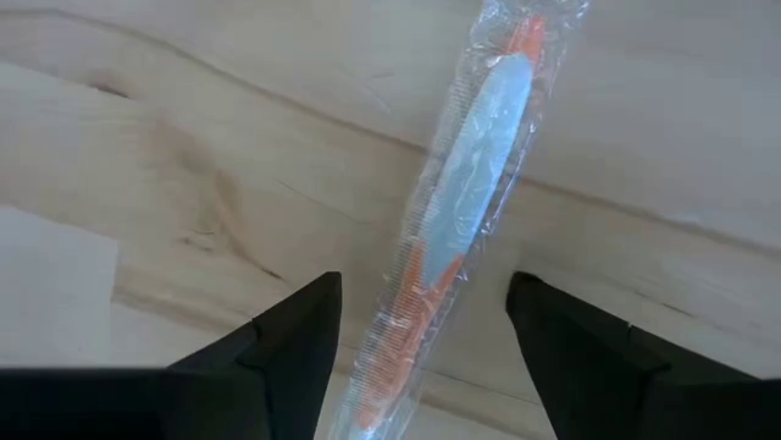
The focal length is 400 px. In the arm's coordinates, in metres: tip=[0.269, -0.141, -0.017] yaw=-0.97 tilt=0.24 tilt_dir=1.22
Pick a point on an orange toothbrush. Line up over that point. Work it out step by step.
Orange toothbrush: at (470, 197)
Spot straight below the gripper: (428, 288)
Gap right in the image ≈ 0.009 m
Gap up in the image ≈ 0.026 m
Image right, in the arm's axes = (cos(yaw), sin(yaw)) = (cos(-0.97), sin(-0.97)) = (0.565, -0.825)
Image up, in the arm's axes = (-sin(yaw), cos(yaw)) = (0.825, 0.565)
Move = gap right × image right + gap up × image up = 0.009 × (0.565, -0.825) + 0.026 × (0.825, 0.565) = (0.027, 0.007) m
Goal = tip + move = (0.269, -0.141) + (0.027, 0.007) = (0.296, -0.134) m
Length of the move = √(0.027² + 0.007²) = 0.028 m
Already lined up (within 0.02 m)? 0.028 ≥ 0.02, so no
